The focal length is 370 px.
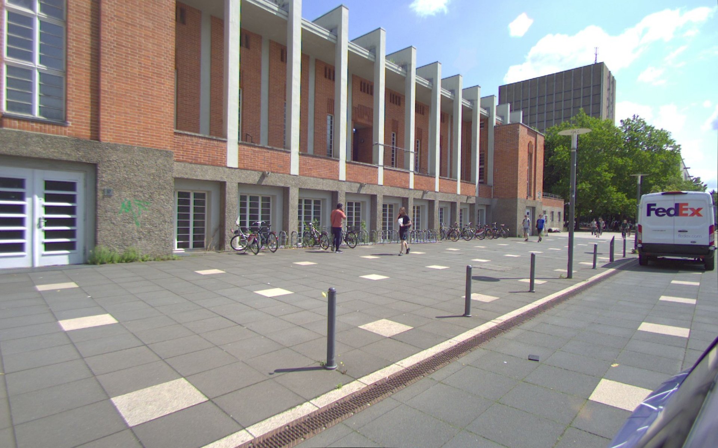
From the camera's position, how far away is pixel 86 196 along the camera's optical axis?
9.58 metres

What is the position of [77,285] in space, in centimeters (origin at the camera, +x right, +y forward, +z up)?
(-524, 703, -120)

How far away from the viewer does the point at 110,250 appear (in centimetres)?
972

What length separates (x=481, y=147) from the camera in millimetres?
31944

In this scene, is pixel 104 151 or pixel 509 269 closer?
pixel 104 151

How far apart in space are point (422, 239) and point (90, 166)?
55.9 feet

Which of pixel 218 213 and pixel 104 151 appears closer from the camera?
pixel 104 151

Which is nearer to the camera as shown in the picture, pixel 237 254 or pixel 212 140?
pixel 237 254

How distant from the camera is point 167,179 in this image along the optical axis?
421 inches

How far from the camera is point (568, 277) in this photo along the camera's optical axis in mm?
9826

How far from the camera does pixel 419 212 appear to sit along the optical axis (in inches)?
982

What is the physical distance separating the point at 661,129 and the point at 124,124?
72752mm

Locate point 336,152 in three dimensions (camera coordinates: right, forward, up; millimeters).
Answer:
(-873, 18534, 3211)

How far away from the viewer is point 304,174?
1687cm

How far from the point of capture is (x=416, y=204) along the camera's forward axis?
2465 centimetres

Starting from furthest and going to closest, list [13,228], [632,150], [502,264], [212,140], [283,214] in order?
[632,150] → [283,214] → [212,140] → [502,264] → [13,228]

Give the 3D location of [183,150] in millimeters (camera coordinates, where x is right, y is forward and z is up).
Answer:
(-6001, 13054, 2348)

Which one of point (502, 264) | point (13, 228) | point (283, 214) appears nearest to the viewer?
point (13, 228)

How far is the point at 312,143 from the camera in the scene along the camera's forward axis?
20436 millimetres

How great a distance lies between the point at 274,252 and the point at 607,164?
56.5m

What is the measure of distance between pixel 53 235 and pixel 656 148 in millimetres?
72727

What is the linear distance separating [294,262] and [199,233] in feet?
17.8

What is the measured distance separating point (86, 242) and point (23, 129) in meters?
2.85
